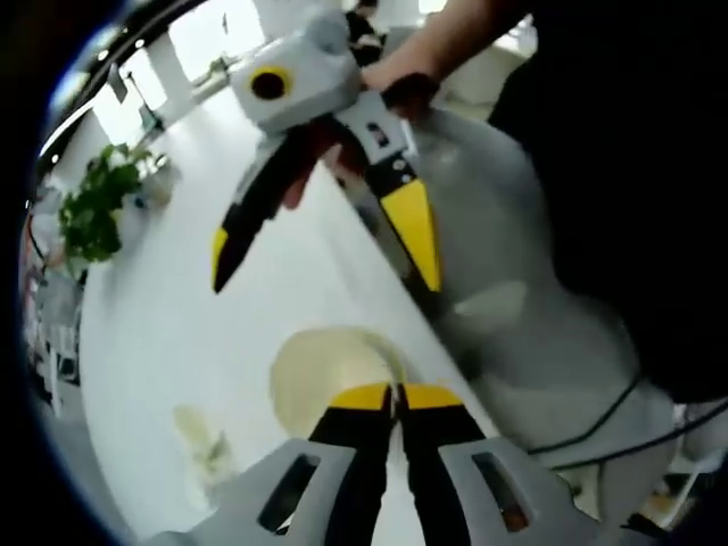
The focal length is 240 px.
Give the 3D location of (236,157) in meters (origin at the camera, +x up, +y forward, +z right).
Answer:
(0.292, 0.438, -0.366)

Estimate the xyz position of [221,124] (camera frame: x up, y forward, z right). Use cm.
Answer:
(55.8, 57.6, -60.5)

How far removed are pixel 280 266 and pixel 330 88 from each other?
24.0 centimetres

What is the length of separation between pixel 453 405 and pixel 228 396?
0.286m

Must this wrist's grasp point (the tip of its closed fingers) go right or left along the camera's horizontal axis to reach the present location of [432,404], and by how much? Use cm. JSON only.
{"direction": "right", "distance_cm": 2.0}

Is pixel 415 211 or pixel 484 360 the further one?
pixel 484 360

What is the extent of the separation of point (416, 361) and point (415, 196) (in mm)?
183

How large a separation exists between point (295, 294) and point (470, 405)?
9.29 inches

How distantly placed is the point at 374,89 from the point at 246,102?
0.086 meters

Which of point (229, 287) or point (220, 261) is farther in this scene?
point (229, 287)

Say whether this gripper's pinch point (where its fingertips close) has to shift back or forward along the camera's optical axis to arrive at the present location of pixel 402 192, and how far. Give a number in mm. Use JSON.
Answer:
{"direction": "back", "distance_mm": 20}

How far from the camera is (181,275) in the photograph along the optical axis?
1.017 feet

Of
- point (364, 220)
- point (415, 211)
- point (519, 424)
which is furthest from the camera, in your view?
point (364, 220)

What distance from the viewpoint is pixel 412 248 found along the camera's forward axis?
0.100m

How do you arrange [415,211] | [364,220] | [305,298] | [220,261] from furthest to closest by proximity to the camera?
[364,220] → [305,298] → [220,261] → [415,211]

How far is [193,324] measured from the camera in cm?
27.1

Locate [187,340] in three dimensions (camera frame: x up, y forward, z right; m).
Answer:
(-0.091, 0.261, -0.304)

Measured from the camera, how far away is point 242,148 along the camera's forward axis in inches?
17.80

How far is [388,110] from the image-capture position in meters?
0.122

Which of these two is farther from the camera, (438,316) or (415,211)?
(438,316)

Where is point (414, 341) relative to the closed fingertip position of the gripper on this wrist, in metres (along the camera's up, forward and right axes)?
(-0.014, 0.123, 0.029)

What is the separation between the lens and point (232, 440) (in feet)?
0.667

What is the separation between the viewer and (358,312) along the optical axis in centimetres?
26.5

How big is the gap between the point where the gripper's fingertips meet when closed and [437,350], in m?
0.131

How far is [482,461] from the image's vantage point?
5.2 cm

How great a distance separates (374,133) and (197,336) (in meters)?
0.349

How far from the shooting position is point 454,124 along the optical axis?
0.642ft
